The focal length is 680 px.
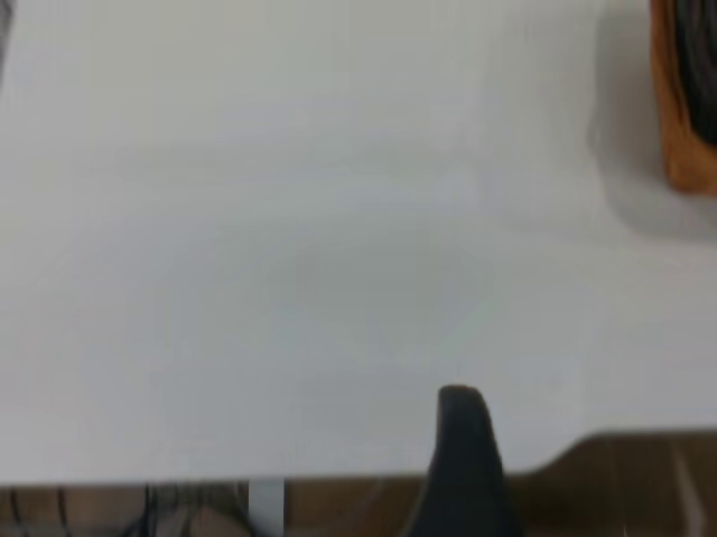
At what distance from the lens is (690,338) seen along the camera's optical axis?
0.486m

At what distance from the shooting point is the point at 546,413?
46.6 centimetres

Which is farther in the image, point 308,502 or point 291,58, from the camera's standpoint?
point 291,58

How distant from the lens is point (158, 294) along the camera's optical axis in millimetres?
497

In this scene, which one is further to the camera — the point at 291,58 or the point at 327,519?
the point at 291,58

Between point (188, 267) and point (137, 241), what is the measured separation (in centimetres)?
4.5

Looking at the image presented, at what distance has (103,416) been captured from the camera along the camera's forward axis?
18.31 inches

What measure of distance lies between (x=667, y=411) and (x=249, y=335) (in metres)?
0.290

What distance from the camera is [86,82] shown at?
22.15 inches

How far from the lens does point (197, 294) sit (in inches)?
19.58

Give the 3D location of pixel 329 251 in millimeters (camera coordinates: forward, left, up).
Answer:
(510, 27, 19)

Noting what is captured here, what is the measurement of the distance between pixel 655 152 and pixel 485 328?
7.95 inches

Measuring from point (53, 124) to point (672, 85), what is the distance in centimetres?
46.4

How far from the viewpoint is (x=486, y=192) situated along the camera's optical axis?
1.733 feet

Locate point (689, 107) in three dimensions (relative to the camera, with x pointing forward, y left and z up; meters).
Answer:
(0.472, -0.220, 0.115)

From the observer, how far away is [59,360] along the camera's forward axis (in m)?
0.479

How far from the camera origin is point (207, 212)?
0.521 metres

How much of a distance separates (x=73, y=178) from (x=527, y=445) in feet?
1.273

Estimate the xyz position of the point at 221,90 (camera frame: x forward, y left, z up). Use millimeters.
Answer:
(561, 118, 152)

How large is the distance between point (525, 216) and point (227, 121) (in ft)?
0.808

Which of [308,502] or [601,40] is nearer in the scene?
[308,502]
